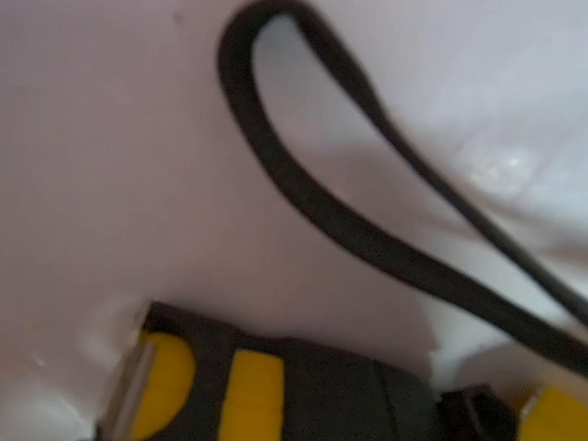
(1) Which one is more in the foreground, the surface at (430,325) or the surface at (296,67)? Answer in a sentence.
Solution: The nearer to the camera, of the surface at (430,325) and the surface at (296,67), is the surface at (296,67).
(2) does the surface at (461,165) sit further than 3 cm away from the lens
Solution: yes
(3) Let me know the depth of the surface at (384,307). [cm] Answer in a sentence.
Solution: The range from the camera to the surface at (384,307) is 7.0 cm.
